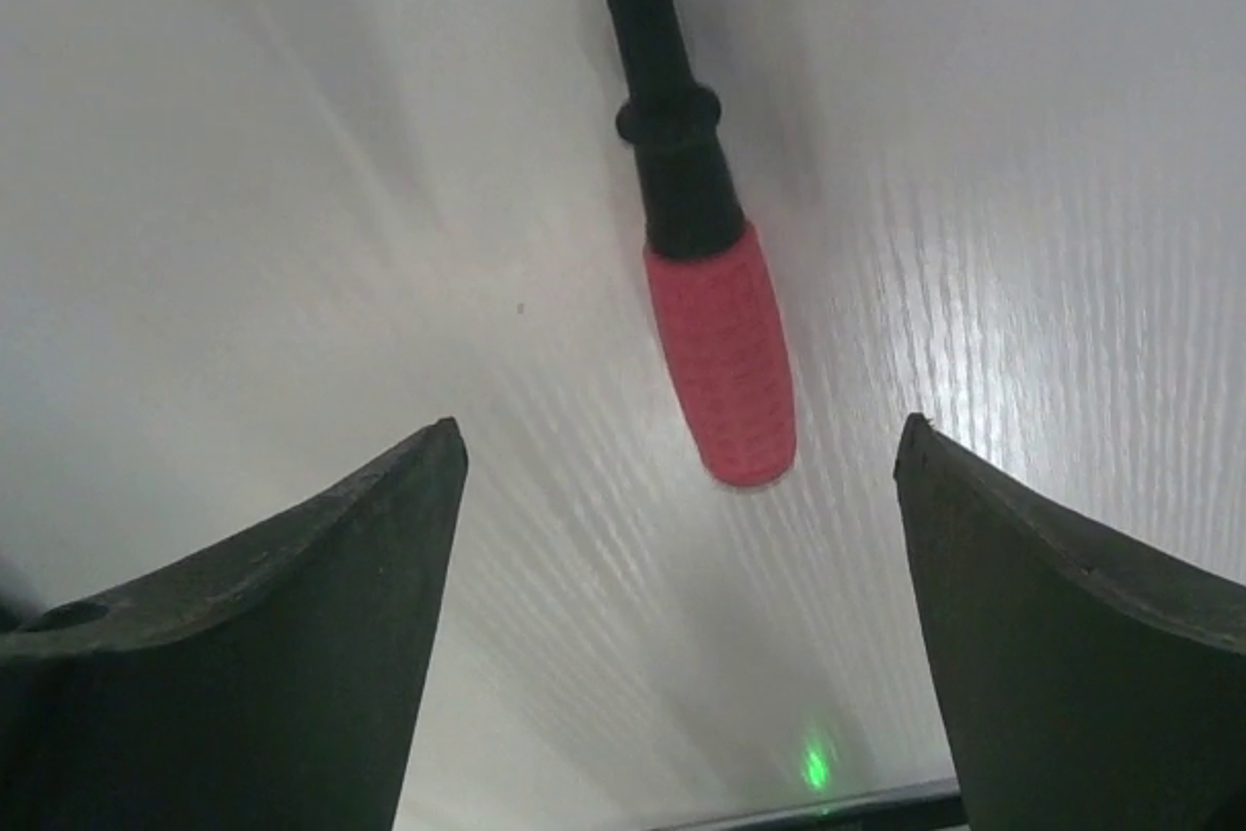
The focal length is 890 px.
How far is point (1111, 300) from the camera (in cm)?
17.4
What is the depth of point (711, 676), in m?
0.272
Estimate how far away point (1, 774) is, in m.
0.053
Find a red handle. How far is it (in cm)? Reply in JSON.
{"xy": [715, 302], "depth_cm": 15.0}
